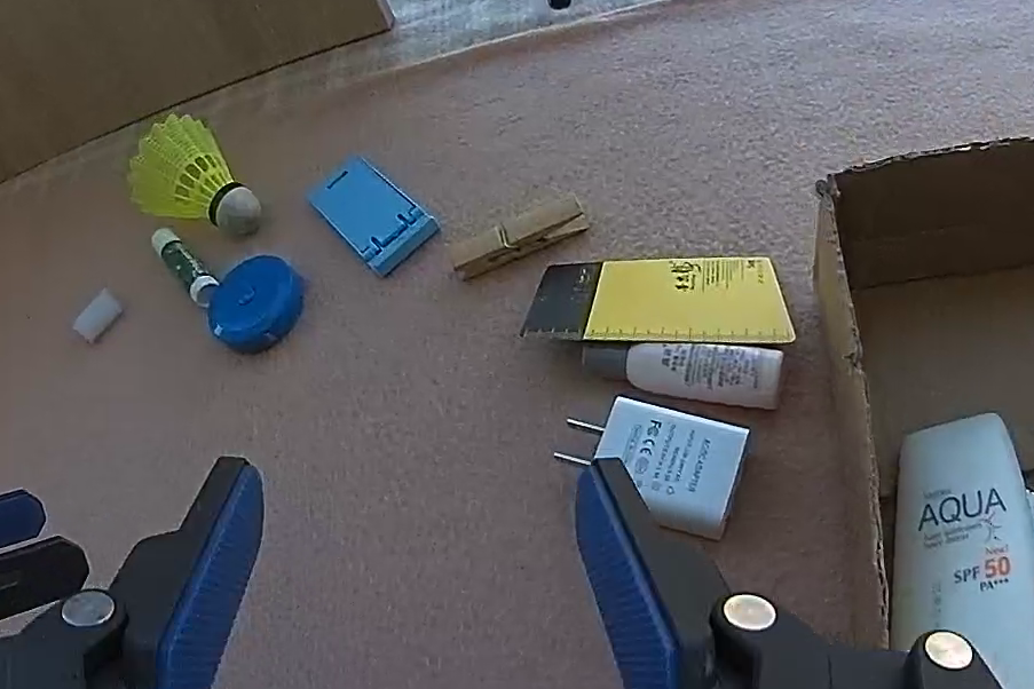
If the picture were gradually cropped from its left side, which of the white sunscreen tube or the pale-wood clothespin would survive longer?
the white sunscreen tube
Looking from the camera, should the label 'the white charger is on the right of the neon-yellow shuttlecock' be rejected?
no
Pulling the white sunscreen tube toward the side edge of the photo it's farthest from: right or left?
left
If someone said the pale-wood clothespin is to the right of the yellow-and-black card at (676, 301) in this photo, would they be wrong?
yes
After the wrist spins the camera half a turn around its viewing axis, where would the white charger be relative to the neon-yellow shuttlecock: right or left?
left
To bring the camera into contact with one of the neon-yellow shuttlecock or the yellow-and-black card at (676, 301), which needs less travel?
the yellow-and-black card
